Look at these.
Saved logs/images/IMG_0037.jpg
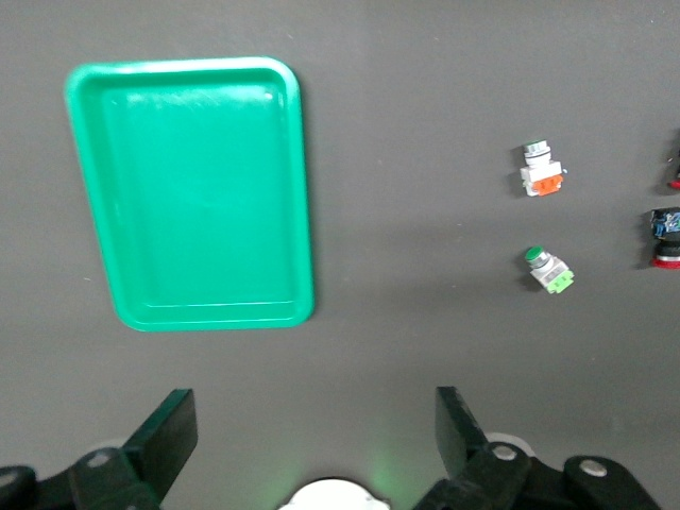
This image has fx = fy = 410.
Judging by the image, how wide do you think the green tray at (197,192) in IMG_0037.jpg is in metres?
0.269
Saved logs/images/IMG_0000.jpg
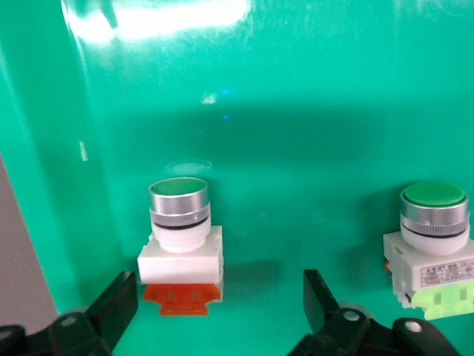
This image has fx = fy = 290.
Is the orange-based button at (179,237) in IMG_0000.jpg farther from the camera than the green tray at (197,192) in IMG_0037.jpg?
nope
